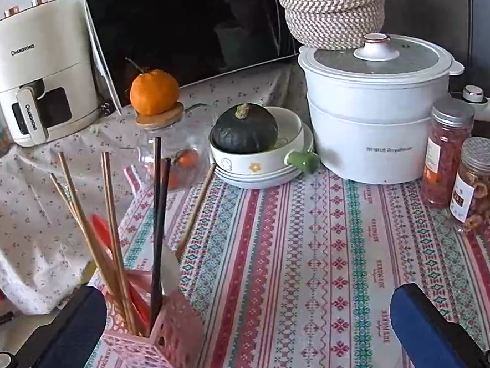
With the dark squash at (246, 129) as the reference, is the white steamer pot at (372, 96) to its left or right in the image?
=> Right.
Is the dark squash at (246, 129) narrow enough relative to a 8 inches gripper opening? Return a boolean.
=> True
